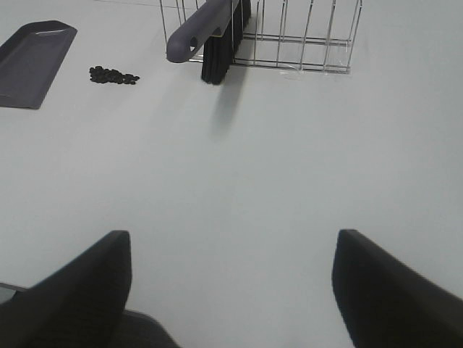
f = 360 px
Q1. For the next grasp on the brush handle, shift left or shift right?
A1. Left, that's it.

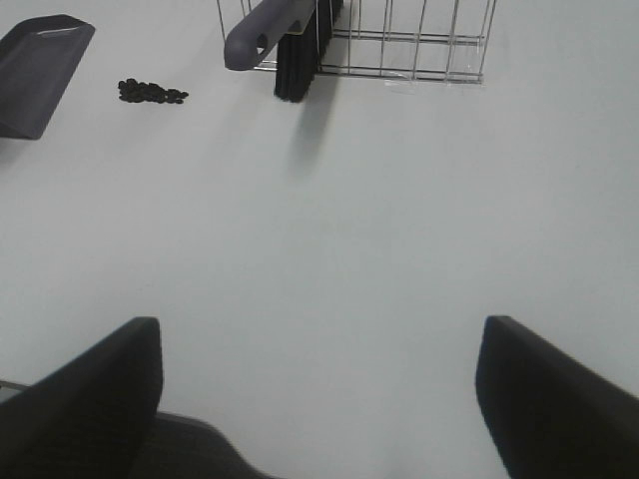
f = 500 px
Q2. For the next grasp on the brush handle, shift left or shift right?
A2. Left, that's it.

